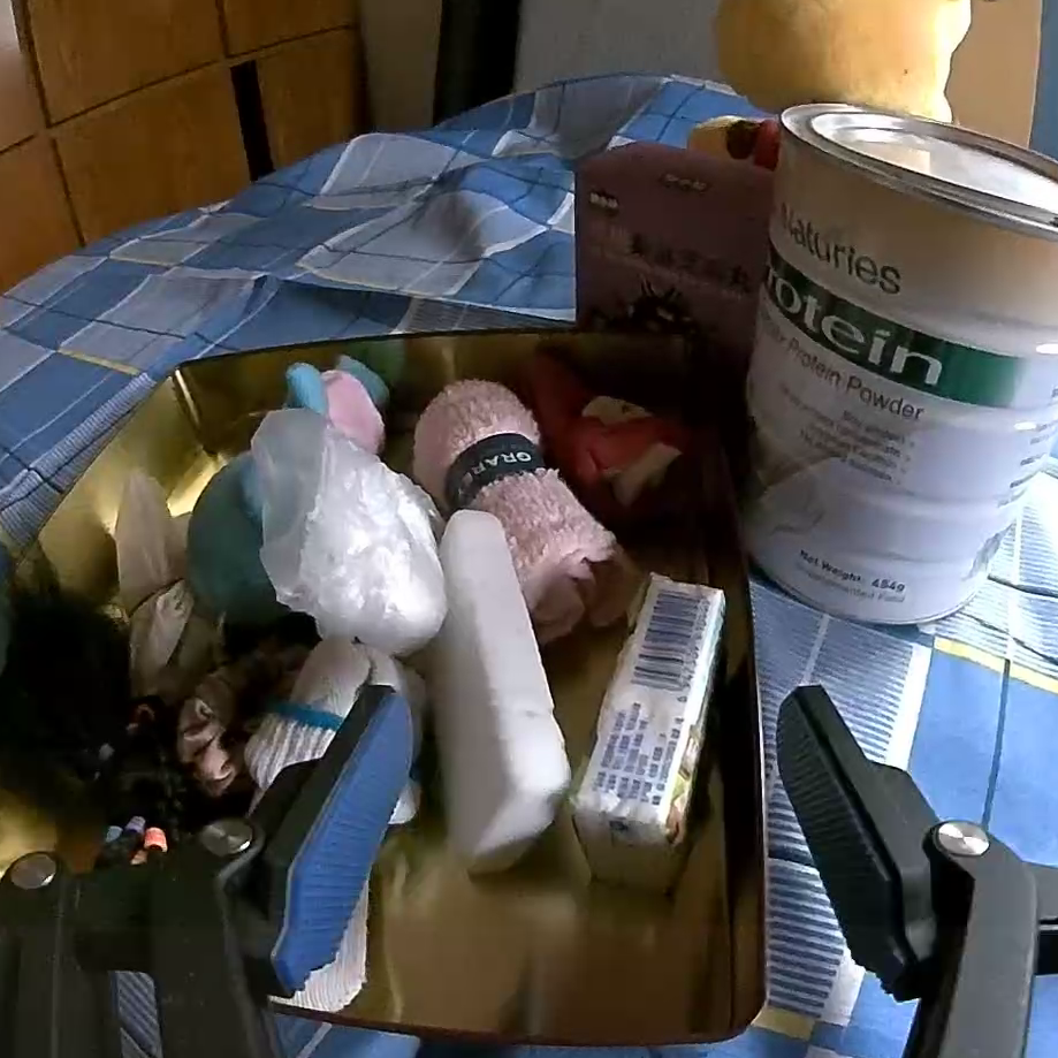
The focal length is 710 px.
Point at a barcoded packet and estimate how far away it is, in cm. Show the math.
Pixel: (649, 739)
Edges: (597, 721), (705, 742)
Apparent size = √((705 − 597)² + (742 − 721)²) = 110 px
Actual size ≈ 2.6 cm
Distance = focal length × actual size / apparent size = 710 × 2.6 / 110 = 16.8 cm
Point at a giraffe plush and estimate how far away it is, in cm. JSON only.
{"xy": [851, 8], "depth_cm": 20.4}
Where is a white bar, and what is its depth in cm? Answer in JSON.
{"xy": [500, 693], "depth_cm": 17.0}
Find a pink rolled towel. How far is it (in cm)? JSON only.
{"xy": [511, 497], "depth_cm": 23.7}
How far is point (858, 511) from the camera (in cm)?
22.4
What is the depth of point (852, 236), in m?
0.17
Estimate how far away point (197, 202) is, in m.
0.97
